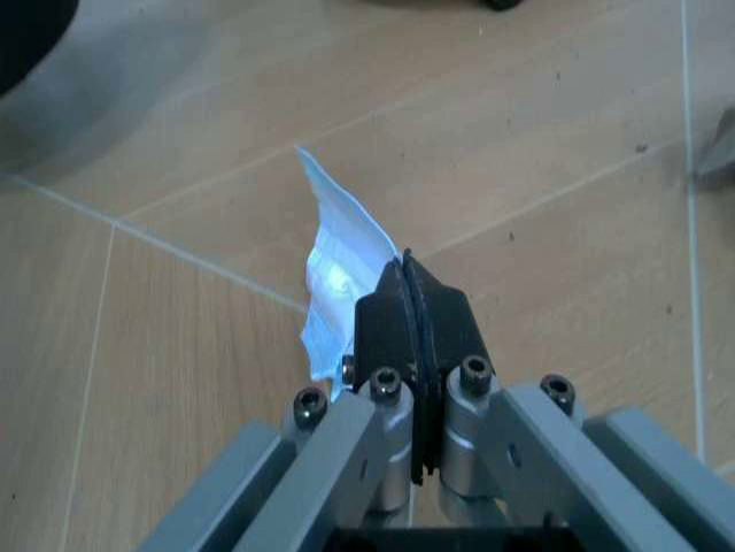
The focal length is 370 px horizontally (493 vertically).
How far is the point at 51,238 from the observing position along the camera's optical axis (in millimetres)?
333

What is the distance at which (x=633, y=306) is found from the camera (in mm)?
213

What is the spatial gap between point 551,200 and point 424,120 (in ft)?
0.41

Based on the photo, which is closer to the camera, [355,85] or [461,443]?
[461,443]

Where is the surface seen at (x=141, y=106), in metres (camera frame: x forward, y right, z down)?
(0.440, -0.269, -0.155)

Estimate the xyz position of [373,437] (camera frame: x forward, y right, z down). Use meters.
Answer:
(0.077, 0.002, 0.025)

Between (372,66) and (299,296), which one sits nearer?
(299,296)

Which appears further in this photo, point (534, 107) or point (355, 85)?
point (355, 85)

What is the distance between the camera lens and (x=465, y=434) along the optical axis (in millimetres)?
90

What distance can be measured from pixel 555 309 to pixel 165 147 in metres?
0.38

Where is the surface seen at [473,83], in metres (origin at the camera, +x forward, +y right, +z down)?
(0.354, 0.103, -0.140)

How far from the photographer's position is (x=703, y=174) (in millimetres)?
252

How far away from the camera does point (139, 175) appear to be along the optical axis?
36.2 cm

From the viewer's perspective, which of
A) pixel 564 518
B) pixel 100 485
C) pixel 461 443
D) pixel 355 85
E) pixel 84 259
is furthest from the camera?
pixel 355 85

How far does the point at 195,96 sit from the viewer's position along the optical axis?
1.411 feet

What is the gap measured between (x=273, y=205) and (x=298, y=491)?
26.5 cm

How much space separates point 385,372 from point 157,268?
262mm

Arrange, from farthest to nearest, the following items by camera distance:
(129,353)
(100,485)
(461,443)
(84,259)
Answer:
(84,259) → (129,353) → (100,485) → (461,443)

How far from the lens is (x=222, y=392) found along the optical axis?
225 mm

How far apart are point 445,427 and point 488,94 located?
305 mm

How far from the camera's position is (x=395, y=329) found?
10.7 centimetres

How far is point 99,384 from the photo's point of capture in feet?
0.79
